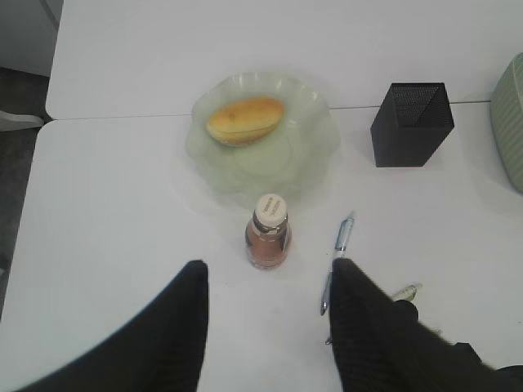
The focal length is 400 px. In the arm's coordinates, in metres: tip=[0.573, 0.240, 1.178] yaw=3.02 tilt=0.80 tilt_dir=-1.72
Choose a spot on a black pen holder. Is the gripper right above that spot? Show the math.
Black pen holder: pixel (404, 128)
Where the gripper would land: (253, 350)
Error right in the picture ≈ 0.184 m
Error up in the picture ≈ 0.258 m
Picture right, in the arm's axes = (cos(yaw), sin(yaw)) = (cos(3.02), sin(3.02)) = (-0.993, 0.121)
Picture up, in the arm's axes = (-sin(yaw), cos(yaw)) = (-0.121, -0.993)
Move = error right × picture right + error up × picture up = 0.184 × (-0.993, 0.121) + 0.258 × (-0.121, -0.993) = (-0.214, -0.234) m
Goal = tip + move = (0.573, 0.240) + (-0.214, -0.234) = (0.359, 0.006) m
Distance to move = √((-0.214)² + (-0.234)²) = 0.317 m
Lined up (within 0.02 m)? 0.317 ≥ 0.02, so no
